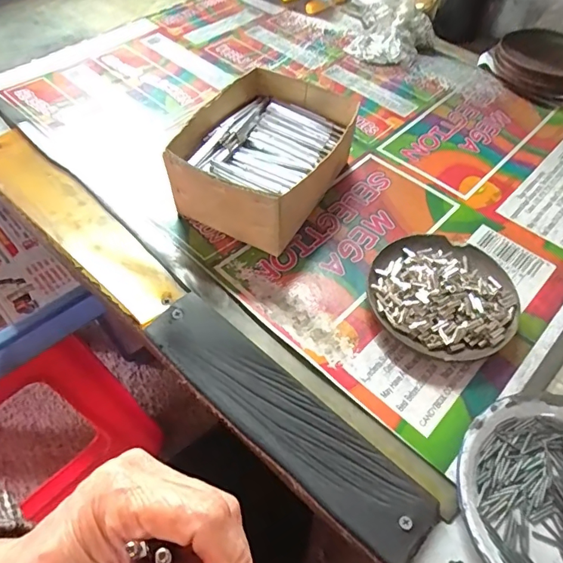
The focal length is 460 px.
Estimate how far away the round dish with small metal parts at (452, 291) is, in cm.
36.4
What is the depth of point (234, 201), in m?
0.38
